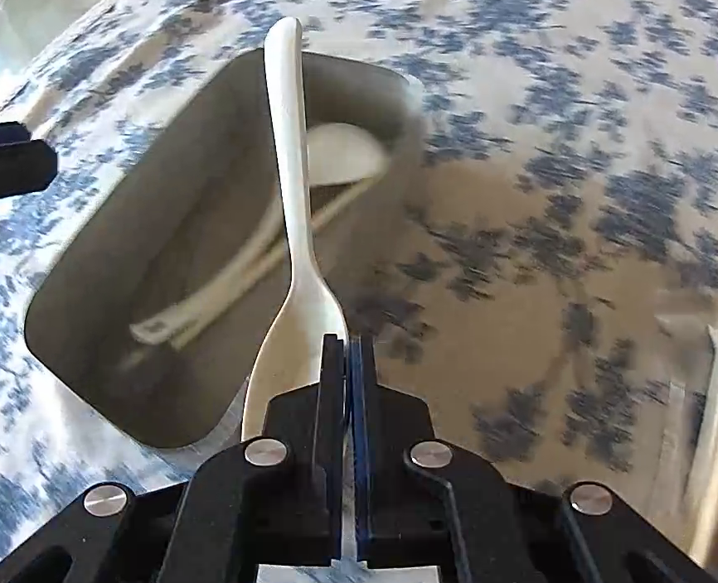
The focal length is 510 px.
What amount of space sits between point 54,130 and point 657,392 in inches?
17.42

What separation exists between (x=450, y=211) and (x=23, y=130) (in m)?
0.209

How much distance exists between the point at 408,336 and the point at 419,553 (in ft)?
0.534

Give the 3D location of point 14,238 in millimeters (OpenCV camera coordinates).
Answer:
(-238, -30, 295)

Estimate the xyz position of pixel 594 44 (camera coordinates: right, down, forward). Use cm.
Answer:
(17.7, -17.7, 31.6)

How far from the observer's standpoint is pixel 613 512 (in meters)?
0.068

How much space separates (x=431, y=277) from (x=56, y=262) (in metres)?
0.179

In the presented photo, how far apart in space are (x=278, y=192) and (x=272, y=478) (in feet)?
0.701

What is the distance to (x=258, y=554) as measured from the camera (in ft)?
0.232

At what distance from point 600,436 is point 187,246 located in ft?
0.751

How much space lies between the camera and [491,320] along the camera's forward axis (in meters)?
0.230

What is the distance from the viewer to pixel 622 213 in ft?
0.810

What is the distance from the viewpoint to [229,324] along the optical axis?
24.6 centimetres

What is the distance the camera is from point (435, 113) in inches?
11.73

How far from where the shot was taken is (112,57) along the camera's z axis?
0.387 meters

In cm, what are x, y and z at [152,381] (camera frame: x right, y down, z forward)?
(-10.0, 4.6, 23.5)

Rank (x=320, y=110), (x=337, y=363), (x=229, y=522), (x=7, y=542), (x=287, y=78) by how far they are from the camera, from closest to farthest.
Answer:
(x=229, y=522), (x=337, y=363), (x=287, y=78), (x=7, y=542), (x=320, y=110)

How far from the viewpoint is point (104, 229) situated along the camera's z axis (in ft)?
0.754

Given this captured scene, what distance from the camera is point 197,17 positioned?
1.277ft

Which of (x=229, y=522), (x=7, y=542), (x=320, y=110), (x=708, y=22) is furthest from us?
(x=708, y=22)

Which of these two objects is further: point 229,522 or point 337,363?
point 337,363

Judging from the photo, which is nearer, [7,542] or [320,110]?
[7,542]

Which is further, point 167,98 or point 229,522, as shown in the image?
point 167,98
